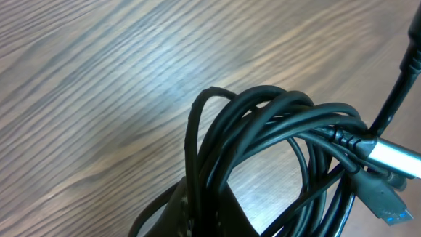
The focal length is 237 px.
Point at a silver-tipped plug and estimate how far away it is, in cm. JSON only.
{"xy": [404, 160], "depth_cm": 9.4}
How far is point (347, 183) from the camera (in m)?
0.110
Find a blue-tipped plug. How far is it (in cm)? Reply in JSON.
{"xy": [392, 207], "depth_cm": 10.9}
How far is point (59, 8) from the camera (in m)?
0.218
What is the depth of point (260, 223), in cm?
25.2
